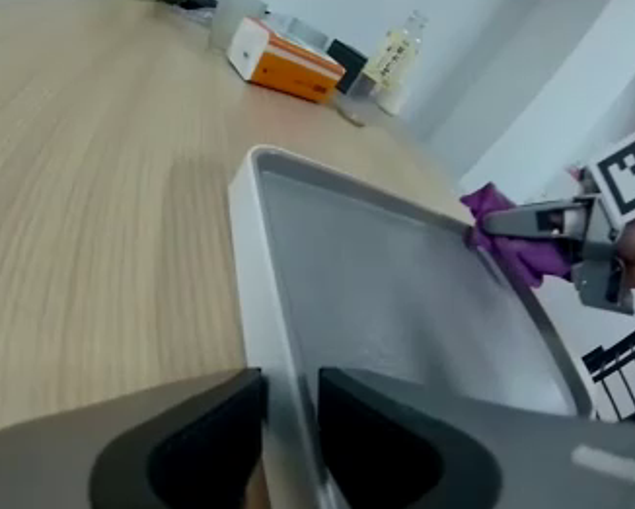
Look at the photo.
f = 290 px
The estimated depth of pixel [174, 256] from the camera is 133 mm.
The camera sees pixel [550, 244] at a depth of 256 mm.
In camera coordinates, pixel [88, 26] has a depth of 232 mm.
